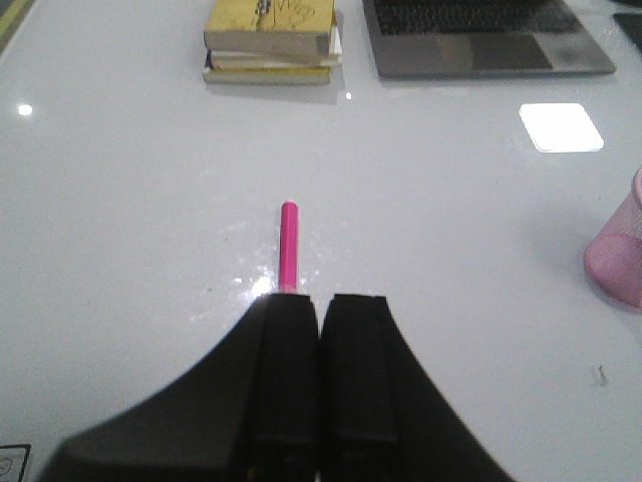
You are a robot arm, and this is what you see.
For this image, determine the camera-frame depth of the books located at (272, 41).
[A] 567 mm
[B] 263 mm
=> A
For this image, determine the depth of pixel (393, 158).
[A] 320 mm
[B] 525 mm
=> B
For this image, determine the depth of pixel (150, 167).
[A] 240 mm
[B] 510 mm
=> B
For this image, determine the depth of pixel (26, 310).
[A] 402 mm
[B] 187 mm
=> A
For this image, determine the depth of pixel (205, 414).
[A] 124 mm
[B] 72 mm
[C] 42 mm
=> B
